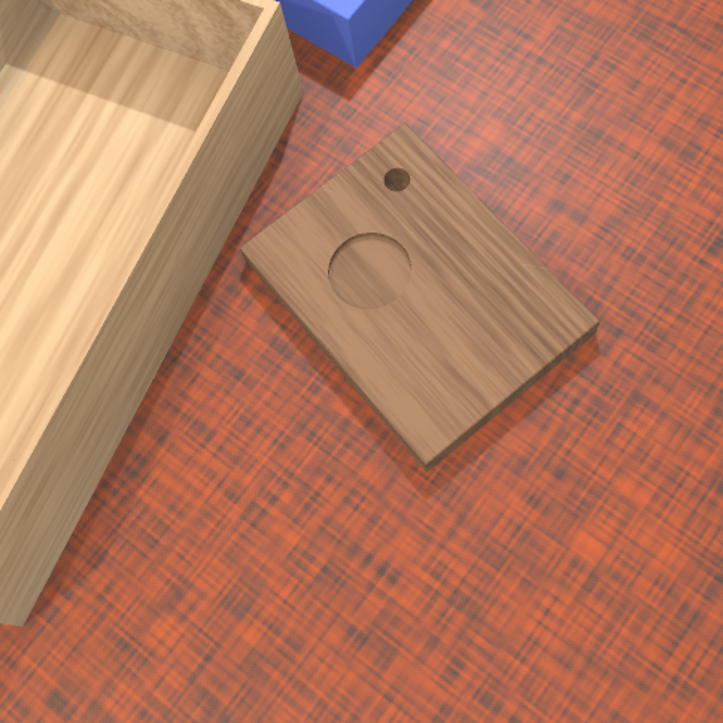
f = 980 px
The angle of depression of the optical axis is 70 deg.
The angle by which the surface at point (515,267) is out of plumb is 90 deg.
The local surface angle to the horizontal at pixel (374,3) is 90 deg.
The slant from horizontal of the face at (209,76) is 0 deg.
